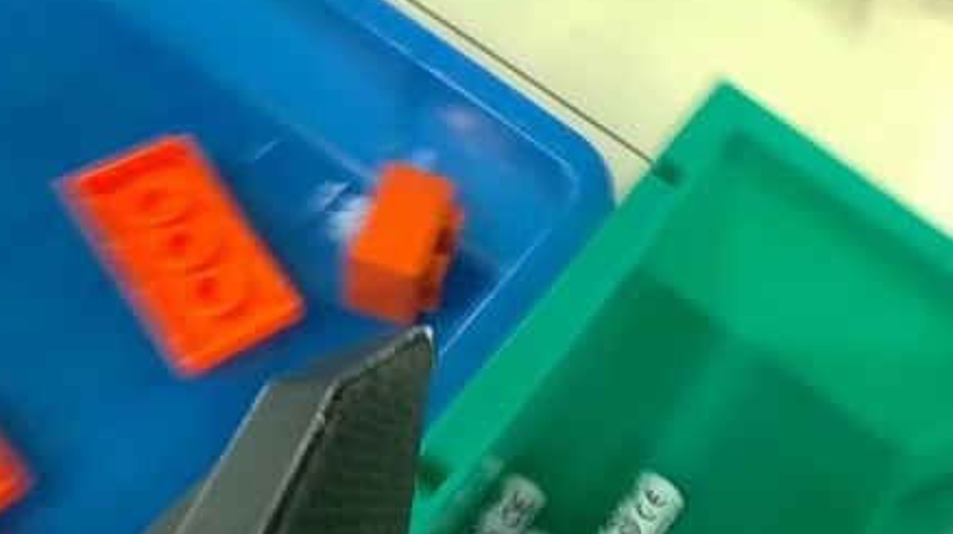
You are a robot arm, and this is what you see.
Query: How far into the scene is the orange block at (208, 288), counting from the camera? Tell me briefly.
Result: The camera sees the orange block at (208, 288) at a depth of 0.224 meters.
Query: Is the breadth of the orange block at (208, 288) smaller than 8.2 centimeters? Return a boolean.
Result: true
